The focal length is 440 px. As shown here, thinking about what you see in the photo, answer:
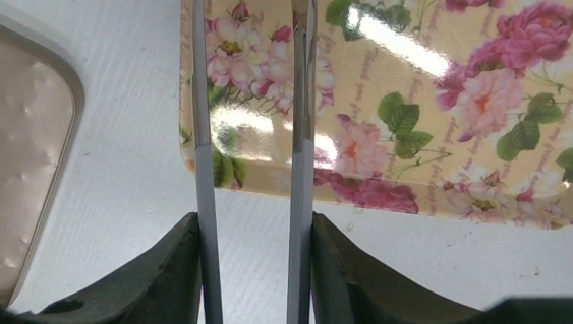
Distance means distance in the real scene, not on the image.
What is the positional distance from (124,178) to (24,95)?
6.6 centimetres

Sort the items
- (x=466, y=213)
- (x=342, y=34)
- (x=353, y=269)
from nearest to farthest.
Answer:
(x=353, y=269) < (x=342, y=34) < (x=466, y=213)

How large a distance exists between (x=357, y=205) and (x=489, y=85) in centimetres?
8.4

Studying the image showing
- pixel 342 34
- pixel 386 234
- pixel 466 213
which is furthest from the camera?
pixel 386 234

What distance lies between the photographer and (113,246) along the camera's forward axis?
0.260 meters

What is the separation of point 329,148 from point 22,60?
160mm

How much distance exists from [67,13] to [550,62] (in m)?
0.226

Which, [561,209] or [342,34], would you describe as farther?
[561,209]

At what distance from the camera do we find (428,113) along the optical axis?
0.218 m

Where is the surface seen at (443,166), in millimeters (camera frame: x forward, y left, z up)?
(231, -80, -2)

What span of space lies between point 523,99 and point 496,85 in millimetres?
16

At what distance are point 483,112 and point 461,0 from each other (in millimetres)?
55

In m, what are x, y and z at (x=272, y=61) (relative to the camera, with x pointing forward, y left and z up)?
(0.209, 0.007, 0.048)

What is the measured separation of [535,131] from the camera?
0.223 meters

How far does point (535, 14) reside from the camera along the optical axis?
0.651ft

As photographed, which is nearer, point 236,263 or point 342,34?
point 342,34

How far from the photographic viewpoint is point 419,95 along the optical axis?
215mm

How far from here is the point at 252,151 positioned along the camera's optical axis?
229mm

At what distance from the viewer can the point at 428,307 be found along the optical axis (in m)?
0.071

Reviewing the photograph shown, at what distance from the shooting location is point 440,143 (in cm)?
22.6

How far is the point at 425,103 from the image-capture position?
0.216 metres

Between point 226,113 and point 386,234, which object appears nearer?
point 226,113

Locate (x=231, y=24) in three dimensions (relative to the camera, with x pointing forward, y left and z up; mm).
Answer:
(202, 26, 63)
